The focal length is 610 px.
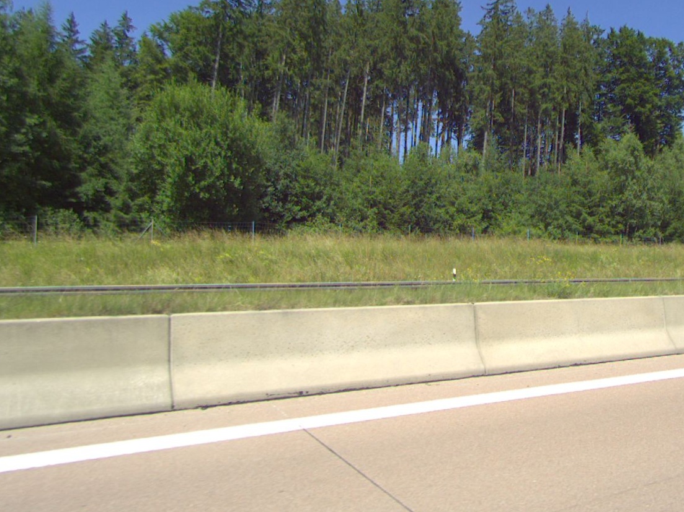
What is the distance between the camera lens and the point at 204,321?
6.00m

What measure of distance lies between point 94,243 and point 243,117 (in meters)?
12.3

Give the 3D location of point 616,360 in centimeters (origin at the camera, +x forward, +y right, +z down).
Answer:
(749, 352, 129)

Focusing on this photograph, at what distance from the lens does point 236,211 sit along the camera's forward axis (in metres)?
37.3

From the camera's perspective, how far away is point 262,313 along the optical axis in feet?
20.5

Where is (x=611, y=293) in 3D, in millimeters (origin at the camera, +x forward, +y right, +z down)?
(8366, 3849, 516)

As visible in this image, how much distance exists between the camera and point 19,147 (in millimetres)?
32110

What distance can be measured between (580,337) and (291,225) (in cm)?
3198

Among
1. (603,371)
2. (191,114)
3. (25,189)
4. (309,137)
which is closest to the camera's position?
(603,371)

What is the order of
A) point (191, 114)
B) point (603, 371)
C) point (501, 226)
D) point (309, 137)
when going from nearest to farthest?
point (603, 371)
point (191, 114)
point (309, 137)
point (501, 226)

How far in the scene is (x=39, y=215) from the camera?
3270 cm

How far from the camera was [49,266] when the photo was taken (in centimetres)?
2609

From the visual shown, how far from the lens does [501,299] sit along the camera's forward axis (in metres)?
7.53

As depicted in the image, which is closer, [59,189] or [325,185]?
[59,189]

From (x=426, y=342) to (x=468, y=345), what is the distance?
54 cm

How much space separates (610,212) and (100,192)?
42175 mm

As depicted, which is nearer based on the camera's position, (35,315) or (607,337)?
(35,315)

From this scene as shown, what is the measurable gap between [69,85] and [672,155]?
64.1m

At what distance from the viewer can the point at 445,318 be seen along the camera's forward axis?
7.16m

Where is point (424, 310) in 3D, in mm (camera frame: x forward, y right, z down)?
(7029, 967, 609)

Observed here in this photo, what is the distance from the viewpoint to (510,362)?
287 inches

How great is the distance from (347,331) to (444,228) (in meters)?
41.0

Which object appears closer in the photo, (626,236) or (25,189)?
(25,189)
